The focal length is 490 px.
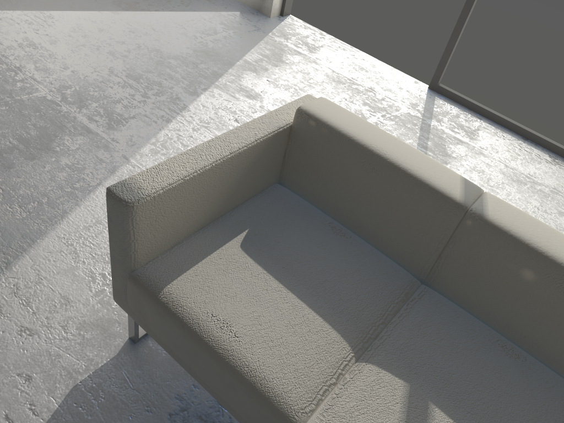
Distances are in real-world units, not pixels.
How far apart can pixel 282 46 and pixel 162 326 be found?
2.48 metres

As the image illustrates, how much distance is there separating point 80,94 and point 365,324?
6.20 feet

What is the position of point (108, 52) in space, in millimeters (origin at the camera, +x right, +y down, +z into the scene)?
(-987, -905, 2774)

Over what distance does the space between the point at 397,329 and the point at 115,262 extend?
2.49ft

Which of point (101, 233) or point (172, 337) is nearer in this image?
point (172, 337)

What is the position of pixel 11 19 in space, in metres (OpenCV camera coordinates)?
(-1.57, -1.11, 2.84)

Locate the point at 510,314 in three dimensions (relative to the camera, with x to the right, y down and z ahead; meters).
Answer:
(0.60, 0.27, 1.28)

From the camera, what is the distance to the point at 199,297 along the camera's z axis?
1.22 metres

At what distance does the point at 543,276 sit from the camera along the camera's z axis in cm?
117

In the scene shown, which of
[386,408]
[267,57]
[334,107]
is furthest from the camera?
[267,57]

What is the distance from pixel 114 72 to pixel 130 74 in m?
0.09

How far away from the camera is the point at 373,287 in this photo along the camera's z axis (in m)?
1.35

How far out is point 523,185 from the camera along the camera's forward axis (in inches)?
102

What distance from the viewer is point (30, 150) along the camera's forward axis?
2055 millimetres

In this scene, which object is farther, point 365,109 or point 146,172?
point 365,109

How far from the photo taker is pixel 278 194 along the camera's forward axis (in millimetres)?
1574

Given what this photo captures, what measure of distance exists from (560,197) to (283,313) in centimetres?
200

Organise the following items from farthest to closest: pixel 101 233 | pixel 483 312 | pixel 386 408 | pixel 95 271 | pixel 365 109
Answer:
1. pixel 365 109
2. pixel 101 233
3. pixel 95 271
4. pixel 483 312
5. pixel 386 408

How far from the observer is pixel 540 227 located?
123 centimetres

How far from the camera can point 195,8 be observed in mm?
3447

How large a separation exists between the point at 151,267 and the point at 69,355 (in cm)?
44

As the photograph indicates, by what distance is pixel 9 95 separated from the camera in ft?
7.56

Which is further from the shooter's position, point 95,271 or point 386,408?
point 95,271
